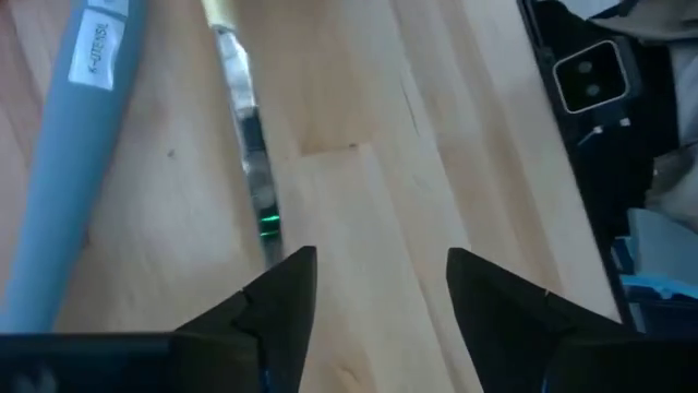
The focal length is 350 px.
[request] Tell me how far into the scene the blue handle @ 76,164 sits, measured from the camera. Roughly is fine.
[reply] Around 11 centimeters.
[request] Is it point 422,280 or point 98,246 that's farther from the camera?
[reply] point 422,280
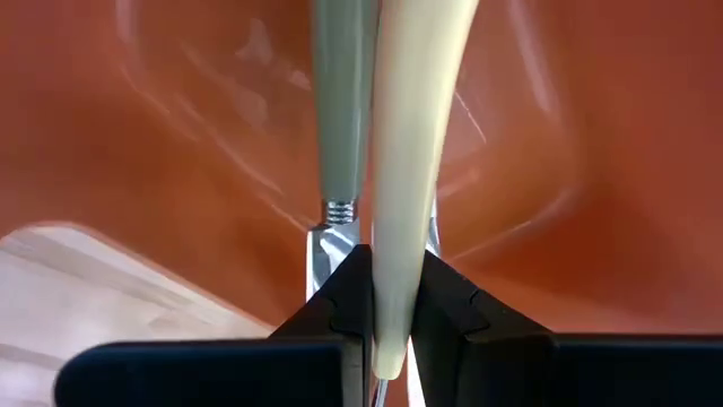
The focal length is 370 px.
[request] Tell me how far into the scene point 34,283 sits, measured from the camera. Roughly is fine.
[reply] Around 18 centimeters.
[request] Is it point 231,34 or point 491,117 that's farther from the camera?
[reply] point 491,117
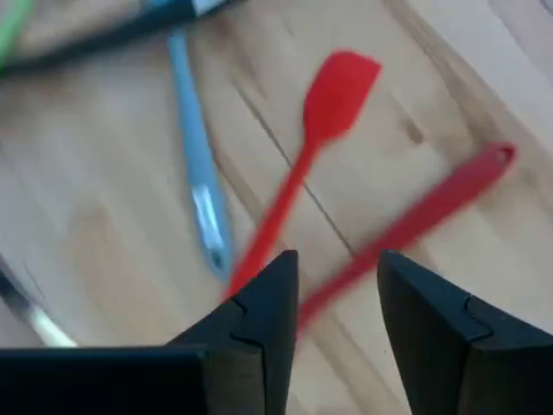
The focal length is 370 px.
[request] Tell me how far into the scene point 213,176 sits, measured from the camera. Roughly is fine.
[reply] Around 26 centimeters.
